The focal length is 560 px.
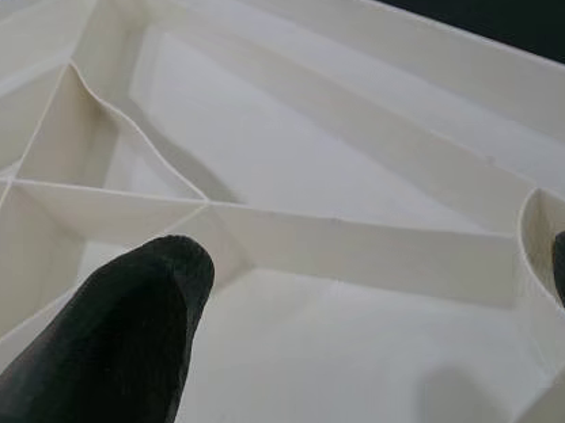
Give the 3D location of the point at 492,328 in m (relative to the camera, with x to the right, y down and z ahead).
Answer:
(0.064, 0.036, 0.163)

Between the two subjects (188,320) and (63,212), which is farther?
(63,212)

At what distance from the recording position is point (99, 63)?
1.071ft

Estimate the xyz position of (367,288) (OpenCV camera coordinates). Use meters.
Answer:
(0.029, 0.026, 0.186)

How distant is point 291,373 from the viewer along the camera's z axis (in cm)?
17.7

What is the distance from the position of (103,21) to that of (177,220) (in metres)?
0.204

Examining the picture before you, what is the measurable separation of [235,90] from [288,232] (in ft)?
0.424

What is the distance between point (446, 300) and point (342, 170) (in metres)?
0.075

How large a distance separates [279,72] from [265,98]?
1.8 cm

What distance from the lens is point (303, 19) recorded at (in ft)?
1.016

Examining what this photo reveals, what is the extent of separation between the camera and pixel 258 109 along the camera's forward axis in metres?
0.271

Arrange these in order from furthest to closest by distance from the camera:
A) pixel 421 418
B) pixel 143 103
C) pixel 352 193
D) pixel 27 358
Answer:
1. pixel 143 103
2. pixel 352 193
3. pixel 421 418
4. pixel 27 358

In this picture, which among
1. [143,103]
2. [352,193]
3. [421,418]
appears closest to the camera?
[421,418]

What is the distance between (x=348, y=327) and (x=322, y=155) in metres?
0.083

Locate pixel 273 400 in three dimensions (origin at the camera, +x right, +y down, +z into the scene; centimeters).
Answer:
(-0.2, 5.8, 17.2)

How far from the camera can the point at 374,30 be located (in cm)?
26.2

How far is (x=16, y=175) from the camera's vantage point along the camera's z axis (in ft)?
0.782

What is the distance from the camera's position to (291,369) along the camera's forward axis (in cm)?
17.7

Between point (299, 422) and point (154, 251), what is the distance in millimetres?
94

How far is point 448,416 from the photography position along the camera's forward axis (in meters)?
0.151

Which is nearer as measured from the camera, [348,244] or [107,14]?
[348,244]

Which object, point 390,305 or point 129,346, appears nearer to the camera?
point 129,346

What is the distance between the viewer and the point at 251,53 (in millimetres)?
276
